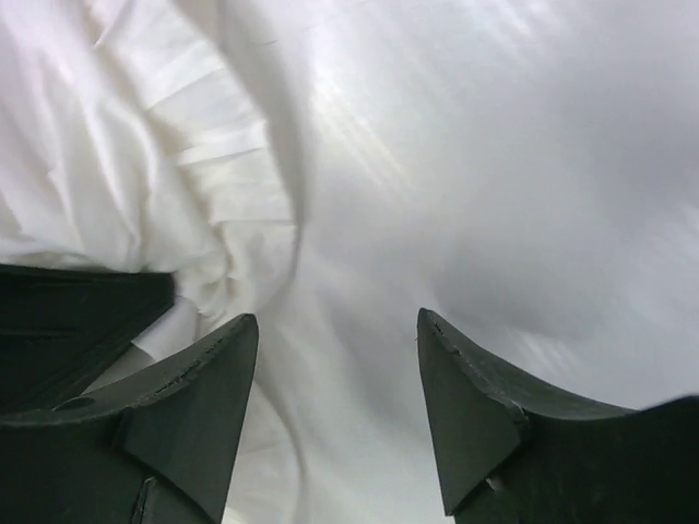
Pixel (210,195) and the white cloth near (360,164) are 61 mm apart.
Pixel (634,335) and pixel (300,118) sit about 131 mm from each other.
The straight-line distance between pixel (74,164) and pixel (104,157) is 12 mm.
